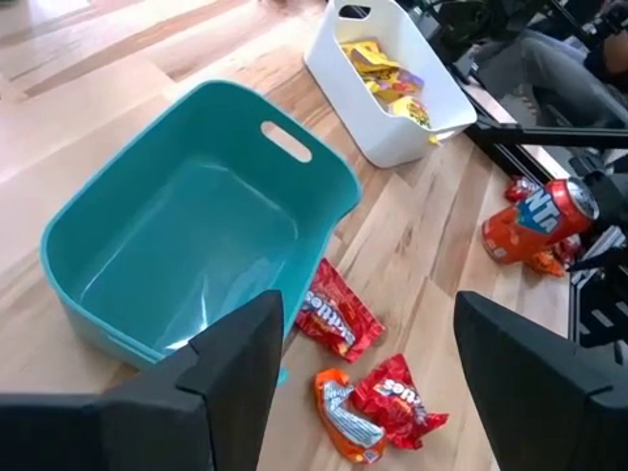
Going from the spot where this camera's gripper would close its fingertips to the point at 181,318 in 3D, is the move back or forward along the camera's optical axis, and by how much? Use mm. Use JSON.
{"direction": "forward", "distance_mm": 188}

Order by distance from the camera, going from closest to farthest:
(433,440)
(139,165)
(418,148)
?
(139,165) → (433,440) → (418,148)

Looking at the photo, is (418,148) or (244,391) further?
(418,148)

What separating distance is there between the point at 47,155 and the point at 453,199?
43.9 centimetres

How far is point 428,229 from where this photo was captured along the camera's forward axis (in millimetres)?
490

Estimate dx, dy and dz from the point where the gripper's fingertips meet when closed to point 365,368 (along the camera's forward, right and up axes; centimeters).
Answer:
(24.8, 2.9, -9.3)

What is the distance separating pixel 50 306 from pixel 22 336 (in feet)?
0.072

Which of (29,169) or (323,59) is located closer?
(29,169)

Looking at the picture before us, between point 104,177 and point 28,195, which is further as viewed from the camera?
point 28,195

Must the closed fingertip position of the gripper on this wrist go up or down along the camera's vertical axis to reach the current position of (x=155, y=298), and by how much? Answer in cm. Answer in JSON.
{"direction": "down", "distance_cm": 2.3}

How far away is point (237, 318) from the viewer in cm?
8.6

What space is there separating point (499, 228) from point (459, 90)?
0.177m

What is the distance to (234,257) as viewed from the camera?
341mm

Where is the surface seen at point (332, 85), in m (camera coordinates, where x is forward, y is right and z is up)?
(0.492, 0.023, 0.174)

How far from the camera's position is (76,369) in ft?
0.836

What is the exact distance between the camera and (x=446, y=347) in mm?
415

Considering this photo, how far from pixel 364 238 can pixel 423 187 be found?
140 millimetres

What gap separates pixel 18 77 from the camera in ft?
1.065

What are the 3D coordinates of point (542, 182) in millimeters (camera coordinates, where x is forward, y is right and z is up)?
(669, 372, 86)

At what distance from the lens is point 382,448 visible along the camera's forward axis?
30.6 centimetres

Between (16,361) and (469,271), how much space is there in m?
0.430

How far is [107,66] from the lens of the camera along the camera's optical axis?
0.370 metres

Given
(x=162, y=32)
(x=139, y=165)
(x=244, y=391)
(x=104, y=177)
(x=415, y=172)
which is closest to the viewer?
(x=244, y=391)

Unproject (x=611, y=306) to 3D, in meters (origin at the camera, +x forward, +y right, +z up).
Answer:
(0.702, 0.516, -0.123)

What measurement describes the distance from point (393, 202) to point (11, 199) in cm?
34.9

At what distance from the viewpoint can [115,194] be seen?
0.265 metres

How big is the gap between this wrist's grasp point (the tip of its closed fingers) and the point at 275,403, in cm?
22.4
